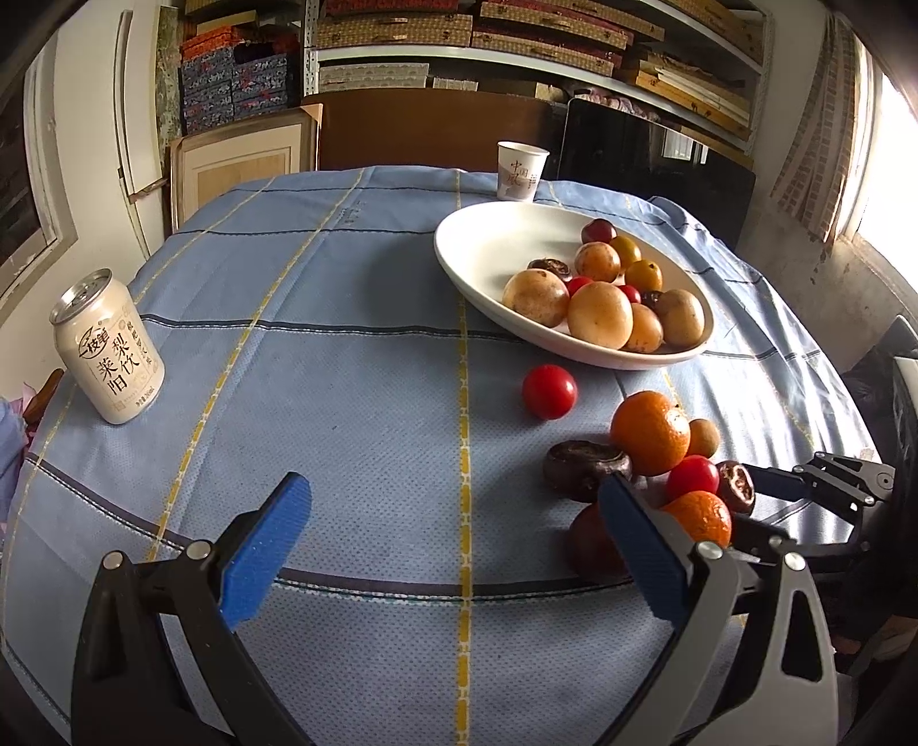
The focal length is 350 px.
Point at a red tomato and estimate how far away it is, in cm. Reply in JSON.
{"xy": [549, 389], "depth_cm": 18.6}
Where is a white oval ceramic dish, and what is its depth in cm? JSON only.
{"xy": [486, 242], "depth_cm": 32.3}
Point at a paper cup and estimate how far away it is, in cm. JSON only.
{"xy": [521, 164], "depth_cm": 40.8}
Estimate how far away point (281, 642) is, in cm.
10.5
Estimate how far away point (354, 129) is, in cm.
99.4
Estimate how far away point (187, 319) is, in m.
0.233
